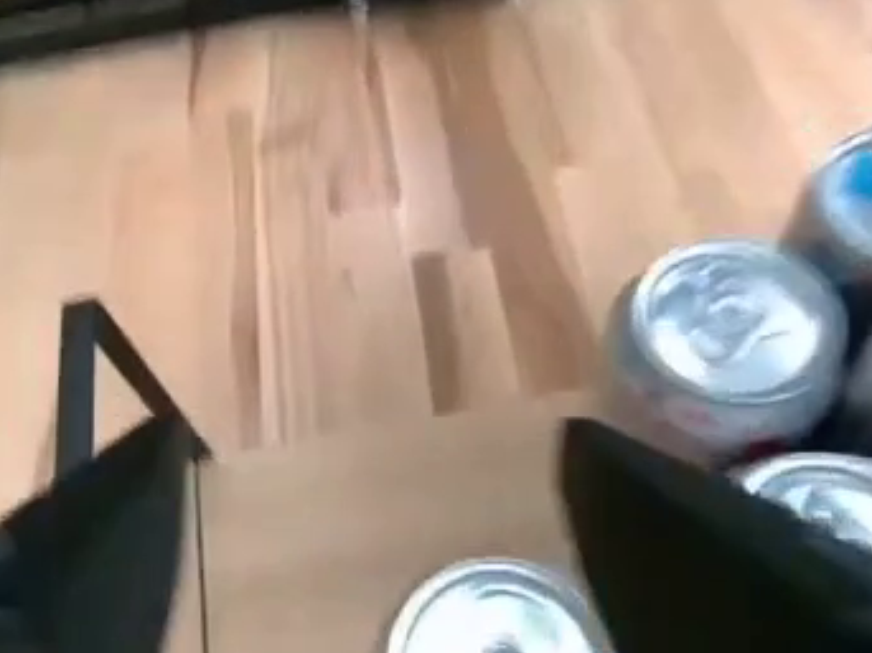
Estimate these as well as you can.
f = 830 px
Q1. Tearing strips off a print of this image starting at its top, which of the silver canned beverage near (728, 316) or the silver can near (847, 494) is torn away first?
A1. The silver canned beverage

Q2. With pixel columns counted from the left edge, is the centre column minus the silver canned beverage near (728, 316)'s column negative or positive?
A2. Negative

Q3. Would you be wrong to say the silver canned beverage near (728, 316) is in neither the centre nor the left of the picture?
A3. No

